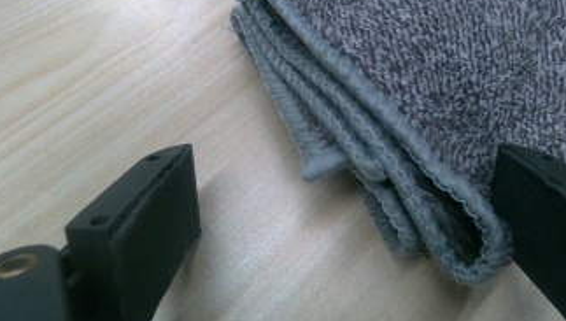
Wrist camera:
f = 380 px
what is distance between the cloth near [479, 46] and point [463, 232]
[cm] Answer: 5.9
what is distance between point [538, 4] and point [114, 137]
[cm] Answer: 14.3
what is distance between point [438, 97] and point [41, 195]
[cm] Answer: 11.2
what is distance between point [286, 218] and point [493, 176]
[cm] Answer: 5.3
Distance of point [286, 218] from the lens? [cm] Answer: 10.6
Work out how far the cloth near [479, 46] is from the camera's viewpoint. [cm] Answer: 10.8
